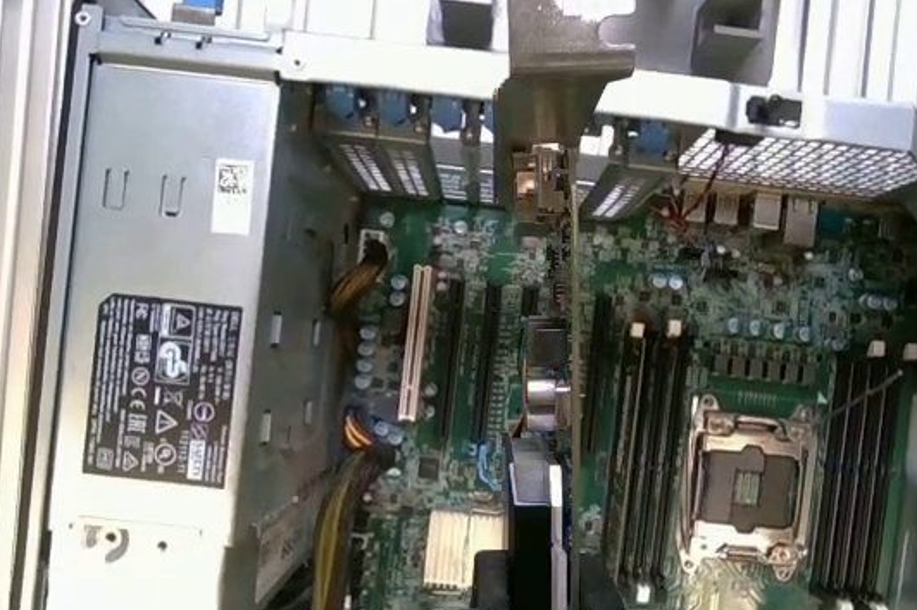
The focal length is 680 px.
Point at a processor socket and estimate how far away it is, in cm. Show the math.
Position in the image: (745, 495)
Edges: (740, 560), (753, 416)
Span in pixels = √((753 - 740)² + (560 - 416)²) = 145 px
Real span ≈ 8.3 cm
Distance from the camera = focal length · real span / span in pixels = 680 · 8.3 / 145 = 38.9 cm
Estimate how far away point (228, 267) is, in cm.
23.9
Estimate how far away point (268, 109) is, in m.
0.24
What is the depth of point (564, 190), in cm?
15.6
